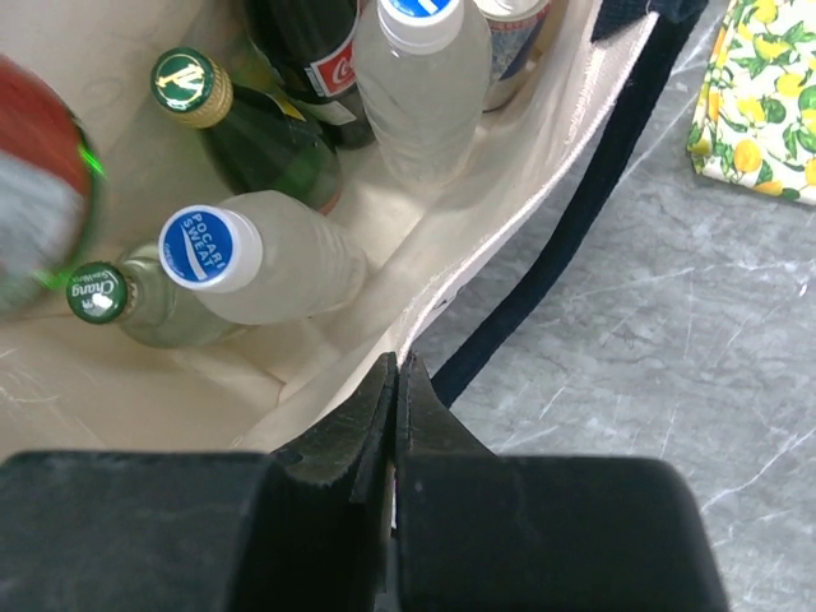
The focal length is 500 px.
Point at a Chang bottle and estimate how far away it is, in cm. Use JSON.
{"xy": [264, 145], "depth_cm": 25.0}
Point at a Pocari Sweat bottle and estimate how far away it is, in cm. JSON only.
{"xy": [423, 51], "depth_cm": 18.7}
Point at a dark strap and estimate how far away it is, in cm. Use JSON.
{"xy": [494, 334], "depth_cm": 37.3}
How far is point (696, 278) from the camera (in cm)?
37.1
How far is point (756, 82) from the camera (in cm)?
35.6
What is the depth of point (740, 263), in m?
0.369
